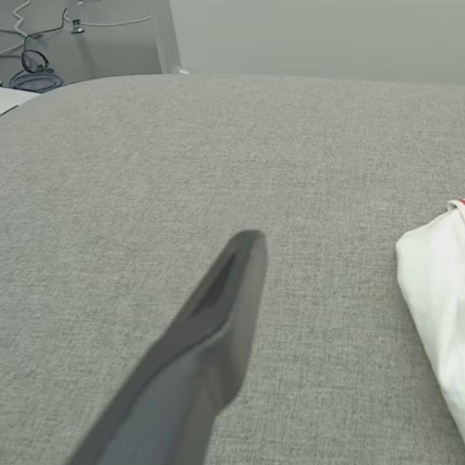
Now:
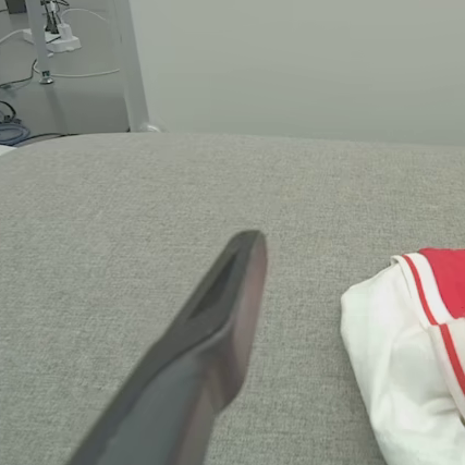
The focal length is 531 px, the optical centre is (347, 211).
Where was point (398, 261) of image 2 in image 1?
[456, 207]
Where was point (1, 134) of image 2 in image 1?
[35, 84]
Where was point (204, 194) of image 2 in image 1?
[243, 135]
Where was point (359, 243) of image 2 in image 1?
[412, 187]
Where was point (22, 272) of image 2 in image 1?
[57, 216]
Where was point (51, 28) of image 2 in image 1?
out of view
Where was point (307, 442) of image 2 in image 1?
[365, 398]
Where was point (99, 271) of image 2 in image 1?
[137, 215]
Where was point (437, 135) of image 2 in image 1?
out of view
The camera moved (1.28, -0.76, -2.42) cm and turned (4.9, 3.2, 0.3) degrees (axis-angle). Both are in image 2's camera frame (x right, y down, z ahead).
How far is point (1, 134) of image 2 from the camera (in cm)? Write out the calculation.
Same point in image 1: (35, 84)
Lens distortion: too large to triangulate
Estimated depth ~ 123.2 cm
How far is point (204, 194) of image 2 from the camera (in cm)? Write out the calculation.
Same point in image 1: (243, 135)
Lens distortion: small
Without the rotation = (243, 135) rotated by (-4.9, -3.2, -0.3) degrees = (213, 181)
Parallax in y = 181 - 194 = -13 px
Pixels from centre = 181 - 211 = -30 px
Depth = (focal length * move down - pixels from centre * move ahead) / parallax = (531 * (-0.76) - (-30) * (-2.42)) / (-13) = (-403.56 - 72.6) / (-13) = -476.16 / (-13) = 36.6 cm
